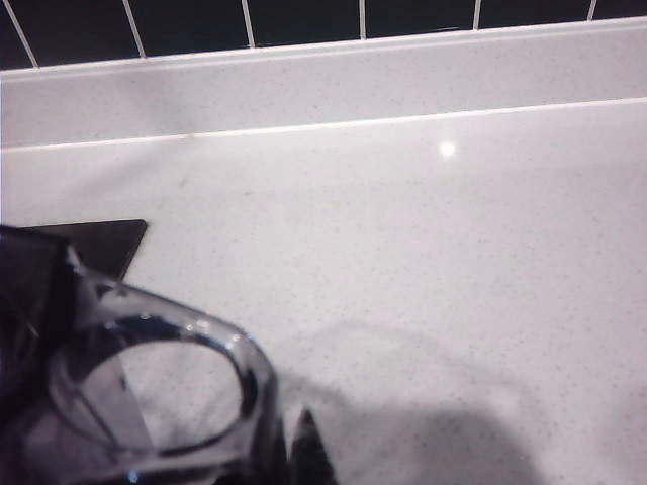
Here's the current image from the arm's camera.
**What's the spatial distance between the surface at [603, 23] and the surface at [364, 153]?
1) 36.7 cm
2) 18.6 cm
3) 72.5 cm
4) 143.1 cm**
2

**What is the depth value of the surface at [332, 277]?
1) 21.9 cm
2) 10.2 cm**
1

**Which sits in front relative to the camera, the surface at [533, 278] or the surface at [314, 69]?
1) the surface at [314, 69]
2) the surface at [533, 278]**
2

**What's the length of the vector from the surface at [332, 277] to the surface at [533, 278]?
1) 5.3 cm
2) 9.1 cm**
2

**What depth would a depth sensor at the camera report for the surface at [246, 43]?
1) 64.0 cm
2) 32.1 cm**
2

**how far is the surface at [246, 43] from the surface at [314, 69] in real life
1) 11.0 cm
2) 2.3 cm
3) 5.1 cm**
3

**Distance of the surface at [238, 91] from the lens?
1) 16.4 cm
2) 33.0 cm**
2

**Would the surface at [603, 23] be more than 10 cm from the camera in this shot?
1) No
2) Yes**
2

